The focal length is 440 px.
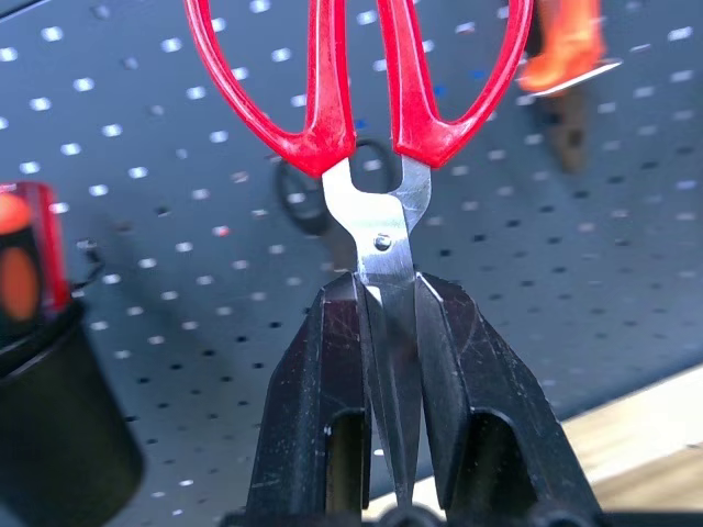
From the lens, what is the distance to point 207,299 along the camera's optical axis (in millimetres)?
254

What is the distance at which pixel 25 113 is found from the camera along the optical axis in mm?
206

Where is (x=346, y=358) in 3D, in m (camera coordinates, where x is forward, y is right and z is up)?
(0.069, 0.000, -0.015)

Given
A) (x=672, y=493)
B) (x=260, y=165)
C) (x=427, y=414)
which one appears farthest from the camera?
(x=672, y=493)

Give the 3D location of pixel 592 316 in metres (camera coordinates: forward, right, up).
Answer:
(0.306, 0.174, -0.037)

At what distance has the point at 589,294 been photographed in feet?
0.976

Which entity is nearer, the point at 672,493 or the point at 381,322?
the point at 381,322

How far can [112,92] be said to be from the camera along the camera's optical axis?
20.7cm

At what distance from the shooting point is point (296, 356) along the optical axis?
7.4 centimetres

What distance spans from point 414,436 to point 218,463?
10.25 inches

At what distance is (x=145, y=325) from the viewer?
256mm

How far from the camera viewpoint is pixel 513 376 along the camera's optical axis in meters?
0.068

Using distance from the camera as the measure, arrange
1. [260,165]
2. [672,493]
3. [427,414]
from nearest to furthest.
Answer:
1. [427,414]
2. [260,165]
3. [672,493]

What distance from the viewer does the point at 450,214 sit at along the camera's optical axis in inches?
10.04

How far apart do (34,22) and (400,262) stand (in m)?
0.208

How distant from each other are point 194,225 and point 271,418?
0.626 feet

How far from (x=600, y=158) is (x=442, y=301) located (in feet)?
0.739

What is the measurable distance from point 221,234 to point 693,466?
343 mm

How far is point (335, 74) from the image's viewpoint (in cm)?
9.7

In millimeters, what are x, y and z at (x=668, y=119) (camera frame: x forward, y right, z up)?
(246, 184, 85)

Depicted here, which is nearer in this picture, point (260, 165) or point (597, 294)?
point (260, 165)

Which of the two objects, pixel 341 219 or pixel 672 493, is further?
pixel 672 493

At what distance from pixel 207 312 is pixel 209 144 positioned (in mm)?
98
